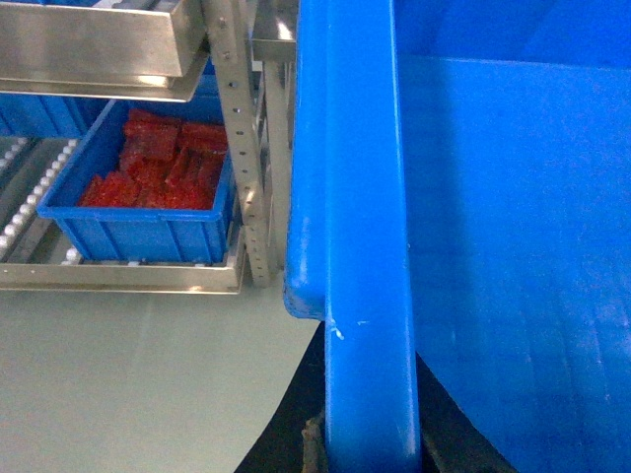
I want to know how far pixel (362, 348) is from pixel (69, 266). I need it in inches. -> ~40 inches.
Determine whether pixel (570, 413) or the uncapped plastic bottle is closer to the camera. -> I don't see any uncapped plastic bottle in this image.
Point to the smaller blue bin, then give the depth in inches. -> (148, 212), 32 inches
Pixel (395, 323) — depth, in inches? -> ~3 inches.
